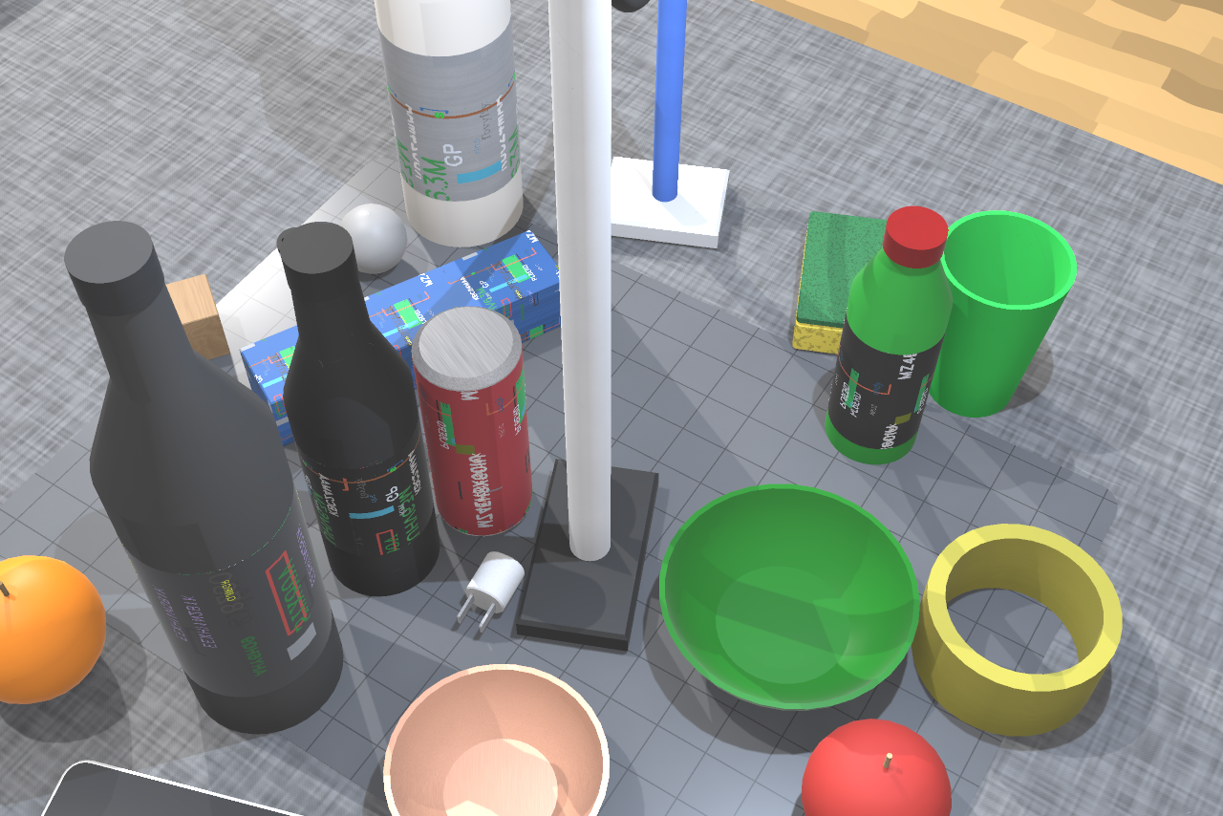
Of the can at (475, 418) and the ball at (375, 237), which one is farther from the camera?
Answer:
The ball.
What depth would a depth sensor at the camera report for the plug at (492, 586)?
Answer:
Roughly 75.0 cm.
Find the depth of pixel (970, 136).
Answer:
Roughly 99.1 cm.
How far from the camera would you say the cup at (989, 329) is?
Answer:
Roughly 77.1 cm.
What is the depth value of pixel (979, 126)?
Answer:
Roughly 99.7 cm.
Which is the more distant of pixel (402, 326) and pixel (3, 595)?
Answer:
Pixel (402, 326).
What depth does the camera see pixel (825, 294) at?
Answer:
Roughly 86.0 cm.
